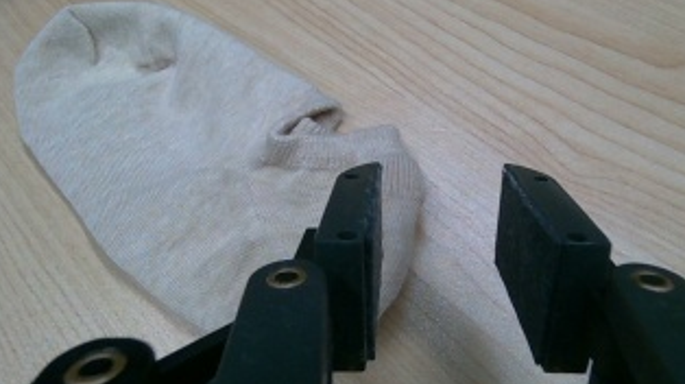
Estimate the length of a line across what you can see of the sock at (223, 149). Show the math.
True size: about 8.8 cm
Endpoints: (145, 289), (271, 65)
Size in pixels = sqrt((271 - 145)^2 + (289 - 65)^2) = 257 px
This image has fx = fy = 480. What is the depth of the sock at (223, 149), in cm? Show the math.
Distance = focal length * true size / size in pixels = 480 * 8.8 / 257 = 16.4 cm
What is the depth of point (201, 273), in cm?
13.6
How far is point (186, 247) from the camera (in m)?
0.14
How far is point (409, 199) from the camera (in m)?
0.14
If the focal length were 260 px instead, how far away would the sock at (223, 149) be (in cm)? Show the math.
Distance = focal length * true size / size in pixels = 260 * 8.8 / 257 = 8.9 cm
